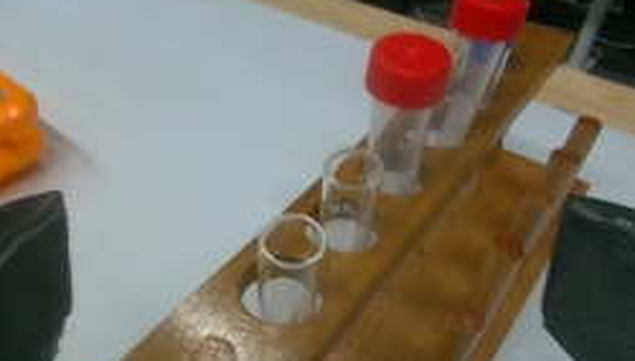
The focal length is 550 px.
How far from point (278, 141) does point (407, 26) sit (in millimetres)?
230

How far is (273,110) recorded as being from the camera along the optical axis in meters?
0.354

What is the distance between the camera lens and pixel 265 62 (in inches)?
15.78

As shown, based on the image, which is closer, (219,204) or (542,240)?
(542,240)

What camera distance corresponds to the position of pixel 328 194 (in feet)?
0.470

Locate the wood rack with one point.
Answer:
(372,306)

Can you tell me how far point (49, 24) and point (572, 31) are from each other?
1.802 m

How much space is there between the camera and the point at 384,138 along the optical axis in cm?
15.9

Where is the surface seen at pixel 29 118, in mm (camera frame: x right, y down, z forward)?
(-147, -32, 267)

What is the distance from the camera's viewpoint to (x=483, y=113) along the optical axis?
0.690 ft

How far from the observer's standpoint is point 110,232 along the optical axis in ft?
0.869

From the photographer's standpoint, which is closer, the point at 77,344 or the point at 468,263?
the point at 77,344

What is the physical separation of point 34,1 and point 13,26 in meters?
0.049

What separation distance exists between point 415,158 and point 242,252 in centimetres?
5.7

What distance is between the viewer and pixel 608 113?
412 millimetres

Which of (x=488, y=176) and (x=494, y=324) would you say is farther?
(x=488, y=176)

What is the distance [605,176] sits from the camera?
32.5cm

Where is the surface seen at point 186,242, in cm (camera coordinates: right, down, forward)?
(-6.4, 3.0, 26.4)
